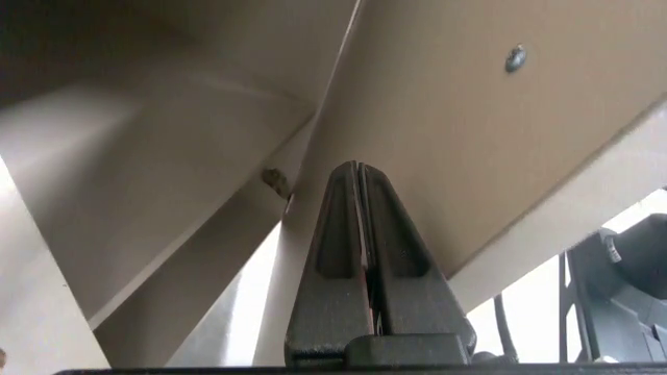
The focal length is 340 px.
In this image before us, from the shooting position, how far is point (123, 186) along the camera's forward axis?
0.292 metres

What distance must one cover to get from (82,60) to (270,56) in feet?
0.735

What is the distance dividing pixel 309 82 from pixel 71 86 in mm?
275

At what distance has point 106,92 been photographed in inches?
14.43

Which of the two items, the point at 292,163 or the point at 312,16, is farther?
the point at 292,163

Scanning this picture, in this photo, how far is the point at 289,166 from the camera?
0.567m

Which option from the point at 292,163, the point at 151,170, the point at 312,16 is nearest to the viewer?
the point at 151,170

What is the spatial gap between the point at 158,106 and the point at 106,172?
11.4cm

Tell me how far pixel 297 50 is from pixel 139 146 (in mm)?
238

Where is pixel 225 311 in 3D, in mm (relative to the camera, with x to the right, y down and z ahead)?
(-204, 229, 642)

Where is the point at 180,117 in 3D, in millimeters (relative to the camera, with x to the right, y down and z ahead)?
(-172, -84, 380)

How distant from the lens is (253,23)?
17.83 inches

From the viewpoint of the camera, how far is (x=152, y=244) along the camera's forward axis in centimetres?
26.3

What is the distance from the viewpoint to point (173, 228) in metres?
0.280

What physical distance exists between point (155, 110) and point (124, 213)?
0.147 m

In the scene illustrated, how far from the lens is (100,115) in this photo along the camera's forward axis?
1.119 feet

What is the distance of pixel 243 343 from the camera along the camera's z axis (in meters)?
0.642

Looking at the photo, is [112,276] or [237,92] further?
[237,92]

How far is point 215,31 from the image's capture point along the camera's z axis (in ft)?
1.581

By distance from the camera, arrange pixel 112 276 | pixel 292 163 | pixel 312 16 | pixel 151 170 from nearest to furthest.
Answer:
pixel 112 276 < pixel 151 170 < pixel 312 16 < pixel 292 163

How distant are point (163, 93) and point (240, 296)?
0.420 meters

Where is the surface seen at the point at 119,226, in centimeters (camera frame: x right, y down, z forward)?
(-16.9, 2.7, 26.6)

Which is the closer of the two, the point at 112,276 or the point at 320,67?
the point at 112,276
